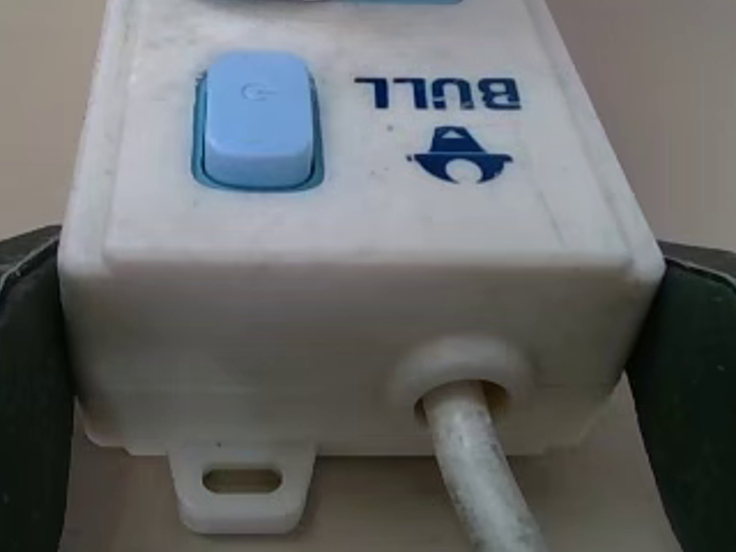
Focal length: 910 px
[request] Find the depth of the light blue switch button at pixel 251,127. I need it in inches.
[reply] 3.3 inches.
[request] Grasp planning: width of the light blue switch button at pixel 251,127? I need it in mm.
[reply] 10 millimetres.
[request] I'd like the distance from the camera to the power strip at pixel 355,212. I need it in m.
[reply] 0.082 metres.
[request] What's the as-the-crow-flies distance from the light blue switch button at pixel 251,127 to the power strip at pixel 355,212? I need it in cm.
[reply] 1.2 centimetres.
